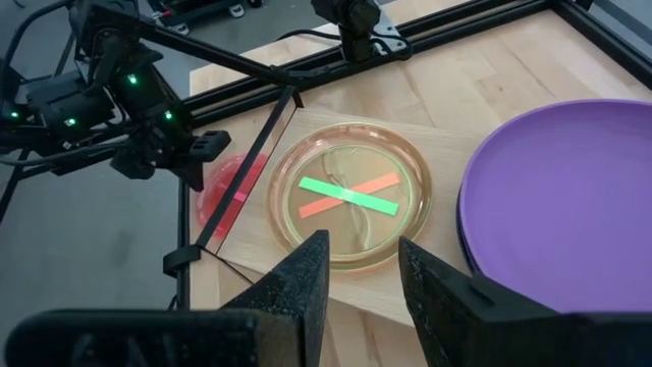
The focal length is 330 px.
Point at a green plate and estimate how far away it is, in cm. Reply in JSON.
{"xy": [349, 196], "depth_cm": 31.0}
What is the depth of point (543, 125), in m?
0.264
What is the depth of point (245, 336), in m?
0.036
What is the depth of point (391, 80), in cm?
58.9
